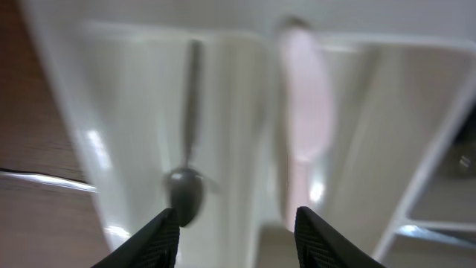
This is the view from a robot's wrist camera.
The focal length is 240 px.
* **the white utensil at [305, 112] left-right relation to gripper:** right
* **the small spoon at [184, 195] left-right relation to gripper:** left
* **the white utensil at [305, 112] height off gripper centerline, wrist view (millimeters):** up 30
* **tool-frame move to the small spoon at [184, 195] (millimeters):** left 42, down 53, forward 77
